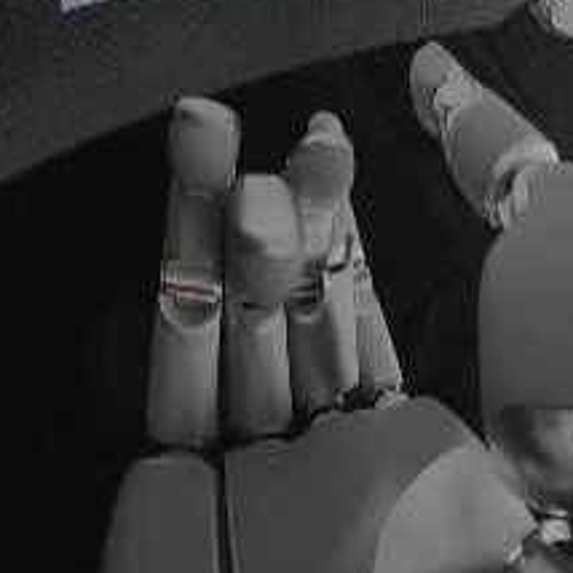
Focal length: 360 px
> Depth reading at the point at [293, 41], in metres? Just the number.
0.325
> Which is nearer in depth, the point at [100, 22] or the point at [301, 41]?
point at [100, 22]
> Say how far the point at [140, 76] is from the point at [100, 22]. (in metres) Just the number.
0.067
